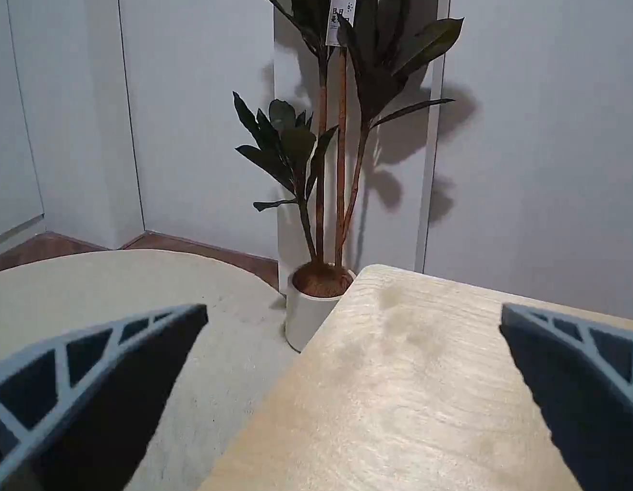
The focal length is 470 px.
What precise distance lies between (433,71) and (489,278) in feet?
2.654

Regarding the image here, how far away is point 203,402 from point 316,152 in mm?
737

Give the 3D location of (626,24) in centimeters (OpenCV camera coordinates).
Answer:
(88.0, -61.4, 113.1)

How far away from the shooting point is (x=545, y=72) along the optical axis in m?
1.287

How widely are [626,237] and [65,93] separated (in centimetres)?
219.5

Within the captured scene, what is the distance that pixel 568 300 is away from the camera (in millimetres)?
1585

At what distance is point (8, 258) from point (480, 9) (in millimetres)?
2145

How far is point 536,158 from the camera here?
4.640ft

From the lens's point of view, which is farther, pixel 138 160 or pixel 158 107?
pixel 138 160

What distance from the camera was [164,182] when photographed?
2.097 meters

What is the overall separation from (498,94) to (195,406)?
1265mm

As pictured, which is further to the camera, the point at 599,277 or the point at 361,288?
the point at 599,277

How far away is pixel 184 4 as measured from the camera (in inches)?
65.67

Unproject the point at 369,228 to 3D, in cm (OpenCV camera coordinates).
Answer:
(17.0, -5.0, 154.4)

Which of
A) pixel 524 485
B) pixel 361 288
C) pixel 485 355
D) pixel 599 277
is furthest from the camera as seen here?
pixel 599 277

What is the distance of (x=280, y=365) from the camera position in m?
1.413

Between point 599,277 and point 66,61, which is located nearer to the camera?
point 599,277

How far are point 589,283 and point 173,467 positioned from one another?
4.550 ft

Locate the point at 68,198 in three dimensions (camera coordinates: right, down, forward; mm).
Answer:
(-1139, -196, 2131)

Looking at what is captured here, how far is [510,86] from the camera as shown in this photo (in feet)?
4.417

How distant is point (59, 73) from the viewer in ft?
6.011

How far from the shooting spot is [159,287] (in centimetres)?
177.8

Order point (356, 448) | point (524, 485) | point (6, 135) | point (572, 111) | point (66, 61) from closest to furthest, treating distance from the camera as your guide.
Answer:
point (524, 485)
point (356, 448)
point (572, 111)
point (66, 61)
point (6, 135)
